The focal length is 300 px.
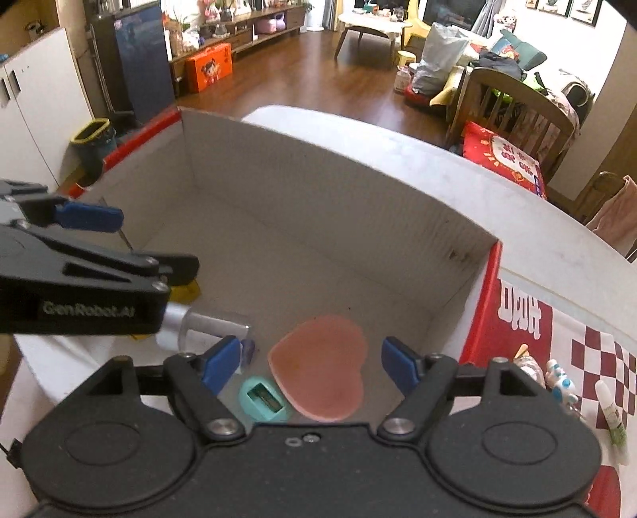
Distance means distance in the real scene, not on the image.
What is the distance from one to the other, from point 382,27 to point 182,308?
3.228 meters

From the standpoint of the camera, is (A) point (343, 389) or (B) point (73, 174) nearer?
(A) point (343, 389)

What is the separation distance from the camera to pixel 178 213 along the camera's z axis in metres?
0.288

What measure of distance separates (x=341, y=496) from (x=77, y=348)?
0.896ft

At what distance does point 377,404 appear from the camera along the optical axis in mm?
205

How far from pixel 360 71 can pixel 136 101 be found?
201.3cm

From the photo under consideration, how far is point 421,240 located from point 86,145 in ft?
5.878

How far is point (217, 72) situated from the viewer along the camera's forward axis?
201.4 cm

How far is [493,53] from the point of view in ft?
4.801

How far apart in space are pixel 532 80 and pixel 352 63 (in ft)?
6.380

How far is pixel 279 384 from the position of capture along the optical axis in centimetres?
18.8

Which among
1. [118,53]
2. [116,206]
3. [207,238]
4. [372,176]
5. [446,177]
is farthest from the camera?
[118,53]

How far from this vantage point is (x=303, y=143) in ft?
0.639

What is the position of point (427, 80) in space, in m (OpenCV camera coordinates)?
(0.868, -1.450, 1.783)

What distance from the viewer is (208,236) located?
0.276m

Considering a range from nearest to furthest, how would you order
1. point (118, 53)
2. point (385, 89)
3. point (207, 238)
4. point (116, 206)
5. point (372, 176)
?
point (372, 176)
point (116, 206)
point (207, 238)
point (118, 53)
point (385, 89)

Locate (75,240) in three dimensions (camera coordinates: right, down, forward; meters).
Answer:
(-0.097, -0.013, 0.092)

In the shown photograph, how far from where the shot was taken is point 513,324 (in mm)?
247

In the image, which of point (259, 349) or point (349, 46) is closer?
point (259, 349)

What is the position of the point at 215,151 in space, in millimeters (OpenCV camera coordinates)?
(-88, -110, 245)

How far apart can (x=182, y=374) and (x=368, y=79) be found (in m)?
2.841

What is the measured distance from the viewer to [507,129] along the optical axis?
4.059 ft

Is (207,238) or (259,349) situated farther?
(207,238)
